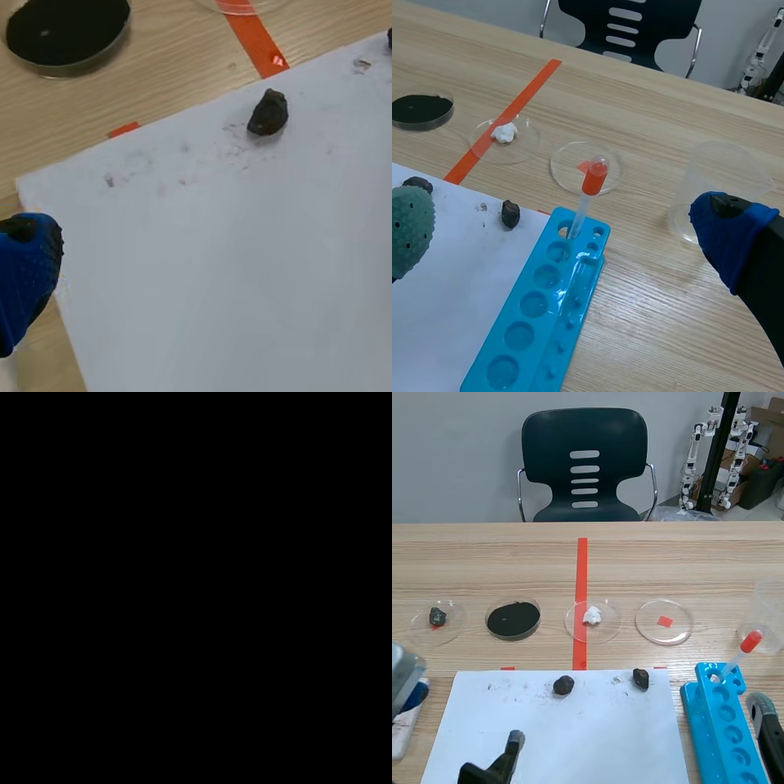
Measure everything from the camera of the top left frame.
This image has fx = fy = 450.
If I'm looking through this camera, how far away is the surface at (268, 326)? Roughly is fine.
23 centimeters

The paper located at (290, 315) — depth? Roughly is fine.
23 centimeters

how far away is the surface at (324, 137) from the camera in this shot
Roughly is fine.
27 centimeters

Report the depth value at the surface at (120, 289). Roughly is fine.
24 centimeters

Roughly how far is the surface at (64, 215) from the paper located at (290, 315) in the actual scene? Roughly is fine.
14 centimeters

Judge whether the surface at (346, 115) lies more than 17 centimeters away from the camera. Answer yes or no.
Yes

